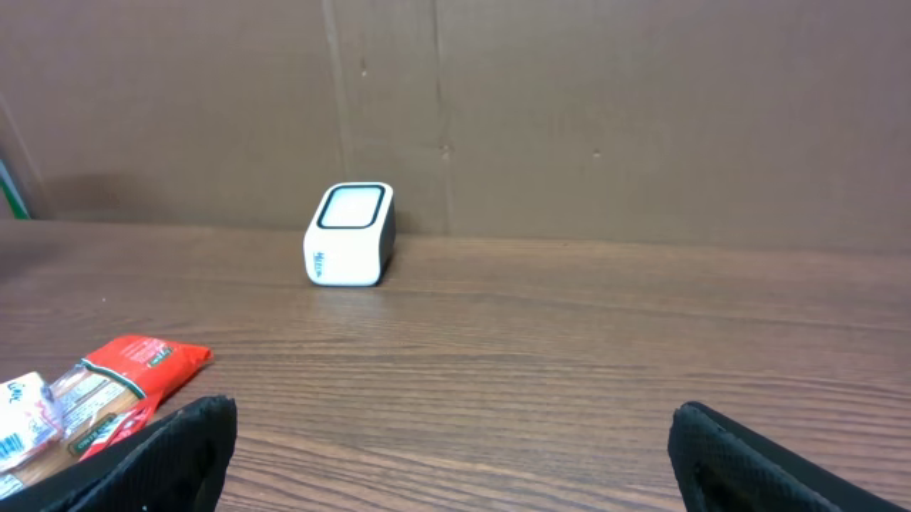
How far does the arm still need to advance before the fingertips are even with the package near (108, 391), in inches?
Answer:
7.7
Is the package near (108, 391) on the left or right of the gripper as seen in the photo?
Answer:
left
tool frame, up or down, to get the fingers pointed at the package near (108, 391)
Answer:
down
